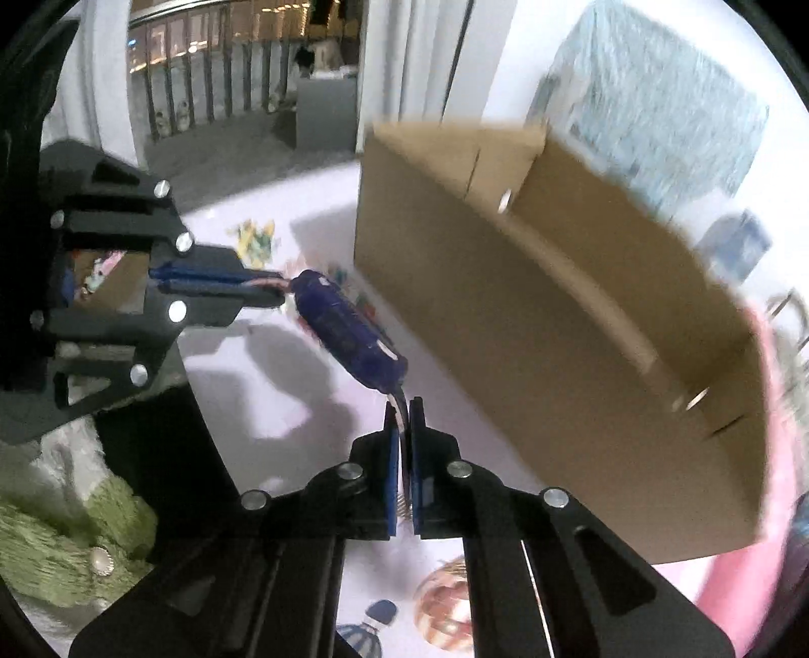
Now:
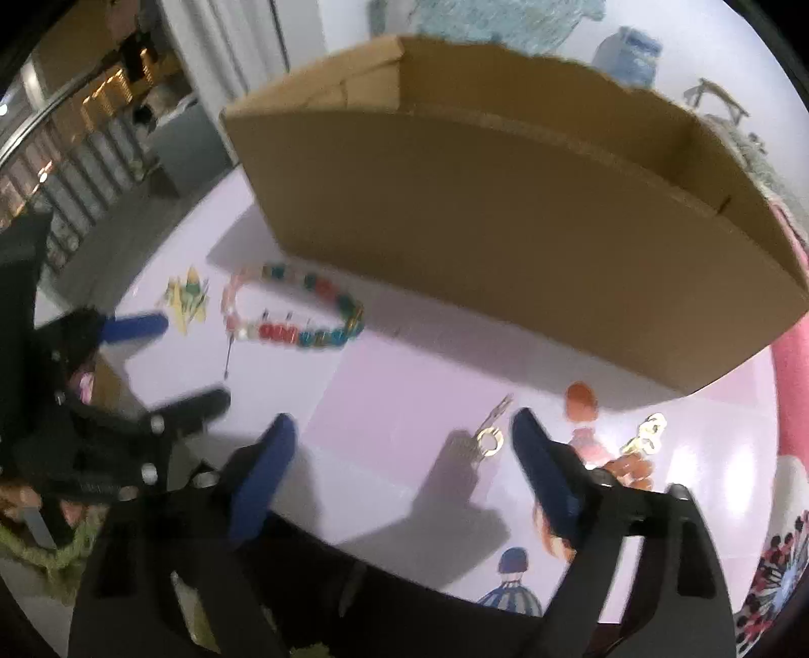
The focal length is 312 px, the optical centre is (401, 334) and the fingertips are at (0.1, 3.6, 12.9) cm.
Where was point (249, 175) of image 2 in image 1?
[362, 181]
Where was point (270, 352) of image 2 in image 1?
[298, 337]
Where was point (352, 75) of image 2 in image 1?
[489, 153]
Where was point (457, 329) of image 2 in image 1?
[445, 405]
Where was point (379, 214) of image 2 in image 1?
[441, 289]
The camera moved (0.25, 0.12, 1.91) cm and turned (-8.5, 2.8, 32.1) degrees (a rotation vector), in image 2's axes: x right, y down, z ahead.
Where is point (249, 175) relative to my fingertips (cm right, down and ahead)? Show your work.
In image 1: (362, 181)
Lens distortion: too large to triangulate
Depth ≈ 15.4 cm
Right of the camera ≈ -9.1 cm
Down from the camera ≈ -9.6 cm
Offset = (right, down, depth) - fingertips = (-9.1, -9.6, 15.4) - (0.1, 3.6, 12.9) = (-9.2, -13.2, 2.5) cm
Between the fingers? no
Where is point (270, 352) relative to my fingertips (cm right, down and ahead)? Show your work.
In image 1: (298, 337)
Lens distortion: too large to triangulate
Depth ≈ 16.9 cm
Right of the camera ≈ -7.5 cm
Down from the camera ≈ 1.0 cm
Offset = (right, down, depth) - fingertips = (-7.5, 1.0, 16.9) - (0.1, 3.6, 12.9) = (-7.6, -2.6, 4.0) cm
Between the fingers? no
